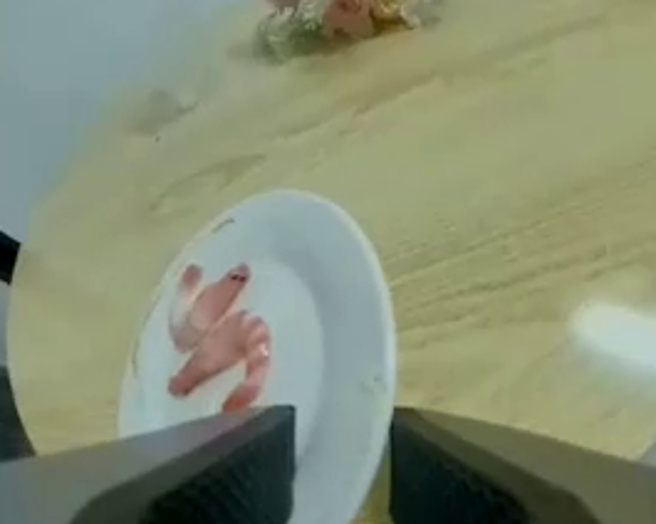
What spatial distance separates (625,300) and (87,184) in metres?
0.390

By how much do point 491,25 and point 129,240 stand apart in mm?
284

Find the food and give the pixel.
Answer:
(221, 332)

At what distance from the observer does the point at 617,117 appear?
0.145m

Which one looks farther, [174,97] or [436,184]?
[174,97]

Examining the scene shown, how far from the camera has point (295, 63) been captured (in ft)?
0.876

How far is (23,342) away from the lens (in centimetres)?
23.7

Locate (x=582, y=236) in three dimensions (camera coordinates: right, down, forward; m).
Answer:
(0.100, -0.009, 0.129)

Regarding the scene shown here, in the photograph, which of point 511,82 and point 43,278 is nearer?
point 511,82

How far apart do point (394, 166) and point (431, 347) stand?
3.65 inches

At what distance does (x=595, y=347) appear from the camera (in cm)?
11.1

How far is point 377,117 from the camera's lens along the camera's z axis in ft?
0.668

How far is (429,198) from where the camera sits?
16.4 cm

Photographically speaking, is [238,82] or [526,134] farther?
[238,82]

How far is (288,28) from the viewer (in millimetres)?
267

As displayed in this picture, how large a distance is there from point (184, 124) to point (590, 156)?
284 mm

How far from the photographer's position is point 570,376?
110 millimetres

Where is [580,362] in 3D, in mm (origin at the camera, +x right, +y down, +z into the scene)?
(85, 35, 111)
